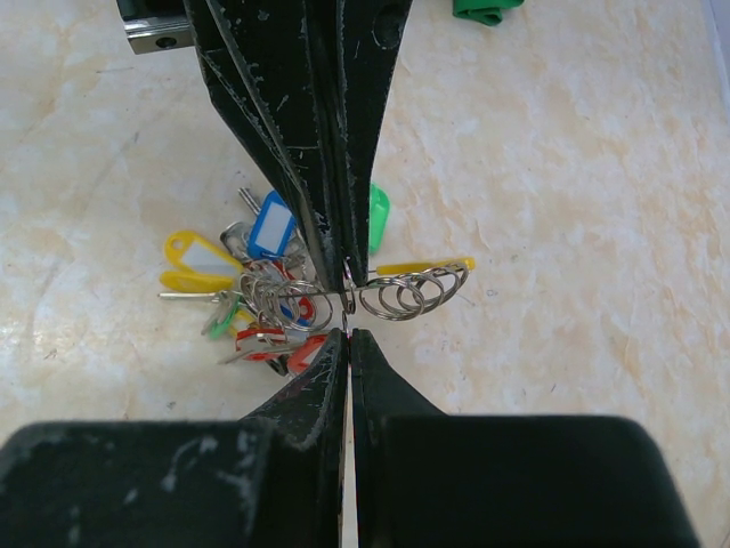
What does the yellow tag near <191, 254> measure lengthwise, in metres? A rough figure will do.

I make the yellow tag near <191, 254> about 0.04 m.

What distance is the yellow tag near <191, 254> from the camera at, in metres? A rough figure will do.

The camera is 0.25 m from the yellow tag near <191, 254>.

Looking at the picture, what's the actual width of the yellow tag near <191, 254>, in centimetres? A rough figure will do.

About 2 cm.

